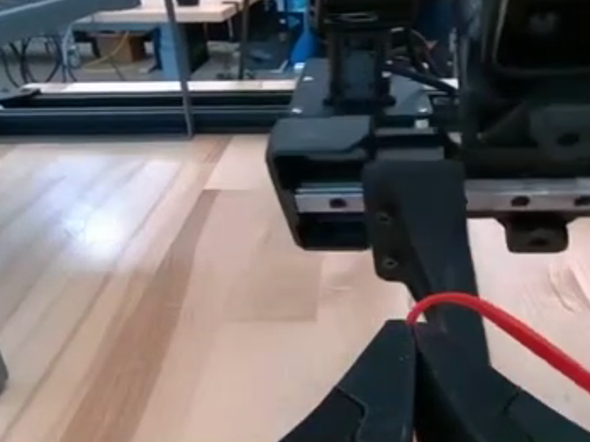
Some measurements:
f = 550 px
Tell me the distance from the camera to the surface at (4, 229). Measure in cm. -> About 37.6 centimeters.
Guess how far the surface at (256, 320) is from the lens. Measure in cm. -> About 27.0 centimeters.
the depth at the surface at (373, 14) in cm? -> About 45.1 centimeters.
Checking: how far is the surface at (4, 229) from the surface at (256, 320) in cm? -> About 20.2 centimeters.
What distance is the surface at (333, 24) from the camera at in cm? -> About 45.8 centimeters.
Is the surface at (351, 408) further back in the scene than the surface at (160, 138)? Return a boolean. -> False
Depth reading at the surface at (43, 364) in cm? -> About 25.6 centimeters.
